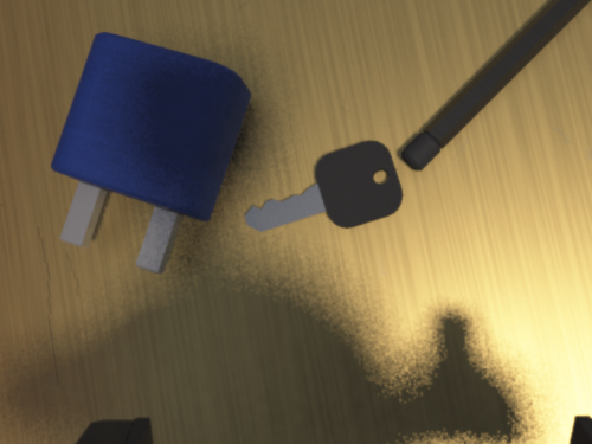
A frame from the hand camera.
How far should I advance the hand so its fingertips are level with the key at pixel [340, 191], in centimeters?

7.5

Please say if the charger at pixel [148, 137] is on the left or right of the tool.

left

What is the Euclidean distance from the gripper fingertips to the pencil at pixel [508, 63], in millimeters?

103

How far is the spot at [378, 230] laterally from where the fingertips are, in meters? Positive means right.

0.012

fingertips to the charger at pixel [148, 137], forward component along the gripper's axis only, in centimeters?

6.6

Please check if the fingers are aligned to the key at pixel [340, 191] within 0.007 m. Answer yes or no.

No

